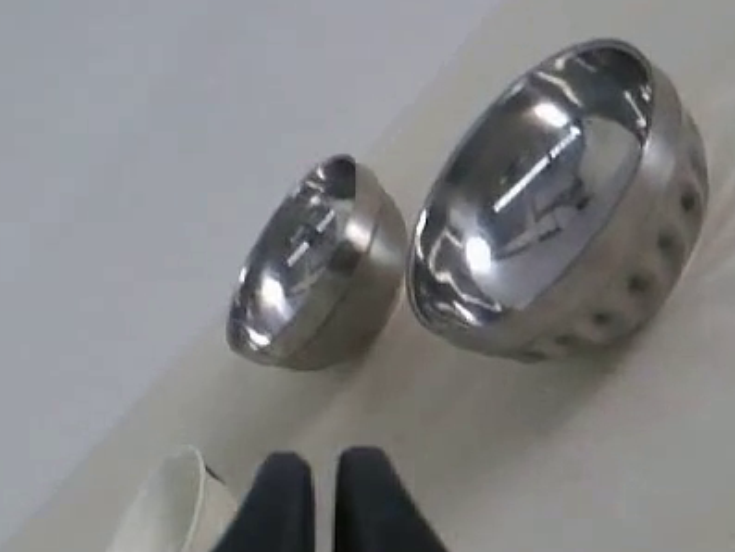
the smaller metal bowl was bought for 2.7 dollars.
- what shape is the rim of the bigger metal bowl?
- it's round, though it looks oval from this angle.
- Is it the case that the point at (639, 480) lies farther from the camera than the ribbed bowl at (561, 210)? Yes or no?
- no
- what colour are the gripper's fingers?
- black or very dark
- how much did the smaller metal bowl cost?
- it cost 2.7 dollars.
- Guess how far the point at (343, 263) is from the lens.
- about 51.4 centimeters
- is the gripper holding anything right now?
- no, nothing
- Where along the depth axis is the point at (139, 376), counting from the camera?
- about 86.2 centimeters
